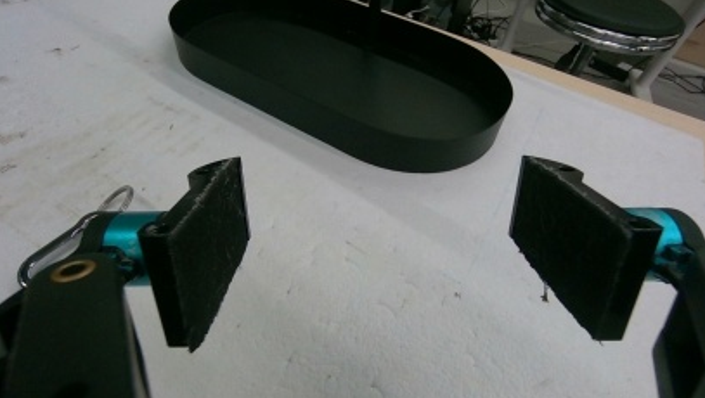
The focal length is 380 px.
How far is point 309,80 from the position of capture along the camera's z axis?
12.37 inches

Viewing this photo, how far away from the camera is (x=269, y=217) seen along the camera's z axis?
0.215m

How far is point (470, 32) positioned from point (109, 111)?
1830 mm

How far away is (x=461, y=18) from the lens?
1.649 meters

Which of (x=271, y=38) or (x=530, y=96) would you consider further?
(x=271, y=38)

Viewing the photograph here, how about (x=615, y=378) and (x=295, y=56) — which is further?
(x=295, y=56)

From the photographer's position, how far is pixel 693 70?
1.786m

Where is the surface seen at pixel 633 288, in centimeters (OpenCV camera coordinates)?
(5.6, 1.8, 7.5)

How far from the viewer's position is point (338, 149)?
25.9 cm

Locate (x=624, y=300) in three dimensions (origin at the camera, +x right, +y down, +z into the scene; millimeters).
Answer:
(56, 21, 77)

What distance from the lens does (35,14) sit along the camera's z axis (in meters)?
0.348

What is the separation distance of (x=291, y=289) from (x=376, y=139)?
10.7 centimetres

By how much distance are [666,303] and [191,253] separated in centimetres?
23.8

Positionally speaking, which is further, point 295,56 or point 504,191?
point 295,56

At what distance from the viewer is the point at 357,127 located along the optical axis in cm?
23.8

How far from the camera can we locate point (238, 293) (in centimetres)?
18.2

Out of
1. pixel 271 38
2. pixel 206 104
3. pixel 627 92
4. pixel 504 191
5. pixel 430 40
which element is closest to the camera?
pixel 504 191

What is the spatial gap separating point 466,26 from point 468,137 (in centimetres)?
177.0

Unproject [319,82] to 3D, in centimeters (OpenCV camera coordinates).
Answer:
(-2.7, -9.7, 31.3)

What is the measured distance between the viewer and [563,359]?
0.174 metres

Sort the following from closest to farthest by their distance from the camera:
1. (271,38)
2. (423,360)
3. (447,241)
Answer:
(423,360)
(447,241)
(271,38)

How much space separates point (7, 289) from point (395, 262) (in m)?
0.187

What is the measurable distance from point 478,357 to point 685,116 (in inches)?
13.81
